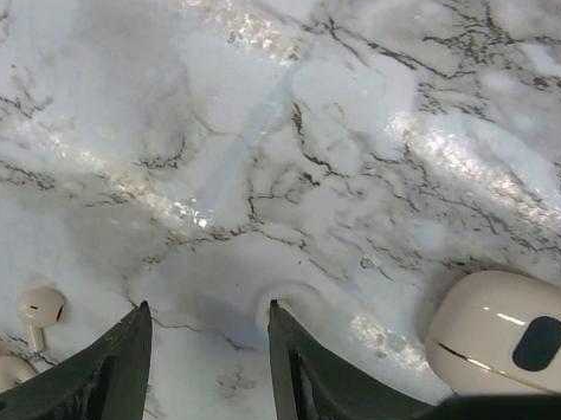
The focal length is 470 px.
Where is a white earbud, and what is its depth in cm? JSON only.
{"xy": [39, 305], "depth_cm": 18.3}
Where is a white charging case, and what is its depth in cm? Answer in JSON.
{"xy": [507, 333], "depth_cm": 14.7}
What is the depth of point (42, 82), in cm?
16.8
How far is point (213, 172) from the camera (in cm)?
16.9
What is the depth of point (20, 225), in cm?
18.7
